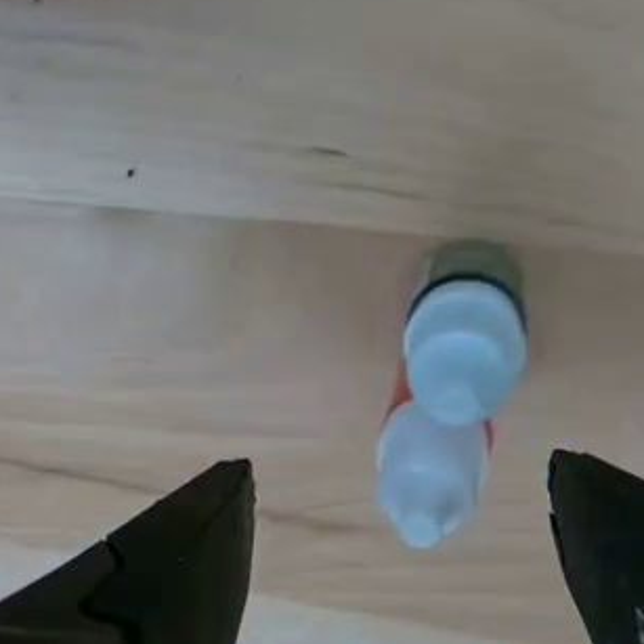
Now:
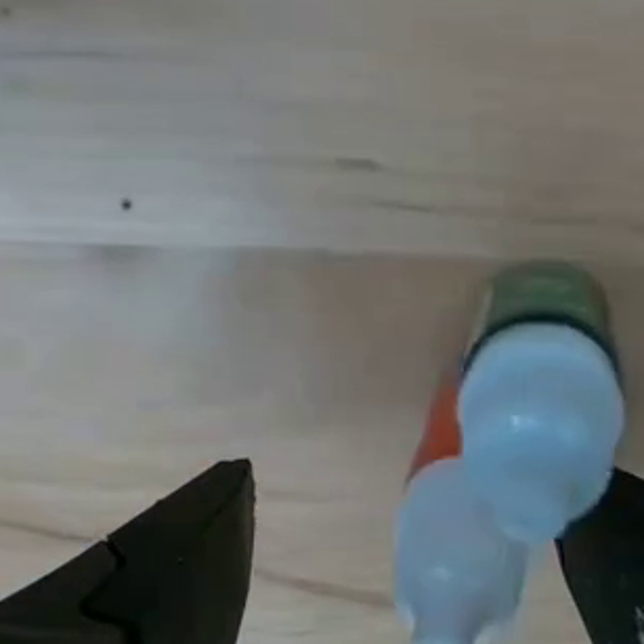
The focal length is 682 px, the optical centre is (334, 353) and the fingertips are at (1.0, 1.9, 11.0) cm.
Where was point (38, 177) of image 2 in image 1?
[51, 143]
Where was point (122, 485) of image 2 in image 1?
[106, 423]
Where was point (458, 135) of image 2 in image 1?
[411, 134]
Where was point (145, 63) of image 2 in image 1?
[158, 55]
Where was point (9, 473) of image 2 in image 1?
out of view
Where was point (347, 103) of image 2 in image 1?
[324, 102]
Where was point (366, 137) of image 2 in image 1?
[339, 130]
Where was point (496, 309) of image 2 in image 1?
[434, 272]
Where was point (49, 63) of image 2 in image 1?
[72, 47]
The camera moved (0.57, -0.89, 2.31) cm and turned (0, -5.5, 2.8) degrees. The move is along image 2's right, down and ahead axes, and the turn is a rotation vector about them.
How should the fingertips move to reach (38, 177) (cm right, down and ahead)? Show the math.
Match in image 1: (51, 143)
Lens distortion: small
Corrected for the turn = (51, 143) rotated by (0, 5.5, -2.8) degrees = (116, 162)
Disparity in x = 116 - 38 = 78 px
Pixels from centre = 116 - 334 = -218 px
Depth = (focal length × move right - pixels from centre × move ahead) / disparity = (682 × 0.57 - (-218) × 2.31) / 78 = (388.74 - (-503.58)) / 78 = 892.32 / 78 = 11.4 cm
Right of the camera = (x - centre x) × depth / focal length = (38 - 334) × 11.4 / 682 = -4.9 cm
Down from the camera = (y - centre y) × depth / focal length = (177 - 353) × 11.4 / 682 = -2.9 cm
From the fingertips = (right, down, depth) - fingertips = (-4.9, -2.9, 11.4) - (1.0, 1.9, 11.0) = (-5.9, -4.8, 0.4) cm
Would the fingertips close on that exact spot? no
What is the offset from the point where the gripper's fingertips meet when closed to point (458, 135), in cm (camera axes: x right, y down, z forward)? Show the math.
Match in image 1: (411, 134)
Lens distortion: small
Corrected for the turn = (411, 134) rotated by (0, 5.5, -2.8) degrees = (467, 126)
Disparity in x = 467 - 458 = 9 px, too small to triangulate
Depth by eye ≈ 9.5 cm
Right of the camera = (x - centre x) × depth / focal length = (458 - 334) × 9.5 / 682 = 1.7 cm
Down from the camera = (y - centre y) × depth / focal length = (135 - 353) × 9.5 / 682 = -3.0 cm
From the fingertips = (right, down, depth) - fingertips = (1.7, -3.0, 9.5) - (1.0, 1.9, 11.0) = (0.7, -4.9, -1.5) cm
Would the fingertips close on that exact spot? no
